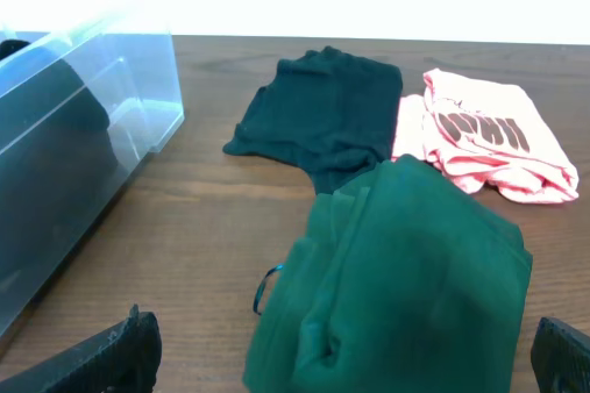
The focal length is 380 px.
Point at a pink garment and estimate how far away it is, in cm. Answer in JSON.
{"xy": [471, 128], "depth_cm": 32.3}
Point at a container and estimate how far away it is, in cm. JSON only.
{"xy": [82, 106], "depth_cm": 24.6}
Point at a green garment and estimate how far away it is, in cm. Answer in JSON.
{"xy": [384, 342], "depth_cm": 16.9}
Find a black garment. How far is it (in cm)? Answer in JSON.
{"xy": [317, 123], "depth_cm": 36.5}
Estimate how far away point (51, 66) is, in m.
0.215
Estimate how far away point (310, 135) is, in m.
0.356
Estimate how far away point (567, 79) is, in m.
0.496
